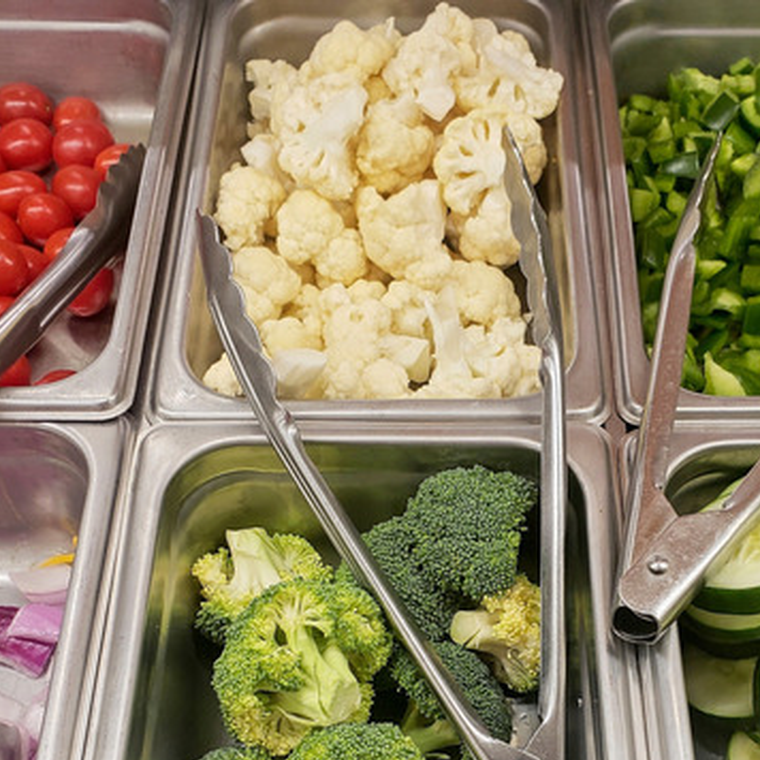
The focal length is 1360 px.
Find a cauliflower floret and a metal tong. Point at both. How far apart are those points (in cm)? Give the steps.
Cauliflower floret: pixel (321, 133), depth: about 50.5 cm
Metal tong: pixel (259, 387), depth: about 42.8 cm
Offset across the image: about 10.0 cm
Depth offset = 50.5 - 42.8 = 7.7 cm
Distance = sqrt(offset across the image^2 + depth offset^2) = sqrt(10.0^2 + 7.7^2) = 12.6 cm
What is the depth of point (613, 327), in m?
0.473
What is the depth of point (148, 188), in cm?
49.8
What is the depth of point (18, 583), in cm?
46.5
